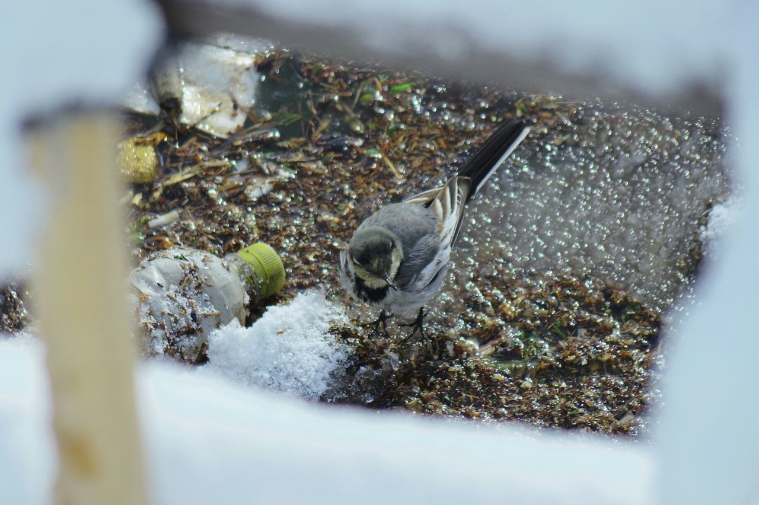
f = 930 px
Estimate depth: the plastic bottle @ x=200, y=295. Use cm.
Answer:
The camera is 49.1 cm from the plastic bottle @ x=200, y=295.
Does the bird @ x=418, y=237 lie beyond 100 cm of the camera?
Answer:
no
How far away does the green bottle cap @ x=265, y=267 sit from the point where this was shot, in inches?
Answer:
About 20.8 in.
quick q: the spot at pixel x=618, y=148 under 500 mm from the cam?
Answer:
no
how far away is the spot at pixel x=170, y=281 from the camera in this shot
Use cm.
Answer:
The camera is 48.3 cm from the spot at pixel x=170, y=281.
